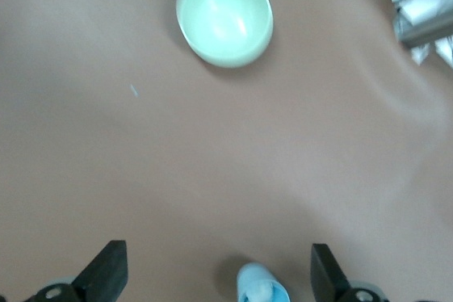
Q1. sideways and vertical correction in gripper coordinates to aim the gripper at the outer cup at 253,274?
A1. 0.032 m to the right / 0.169 m down

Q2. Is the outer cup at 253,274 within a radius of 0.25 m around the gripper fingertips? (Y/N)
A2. N

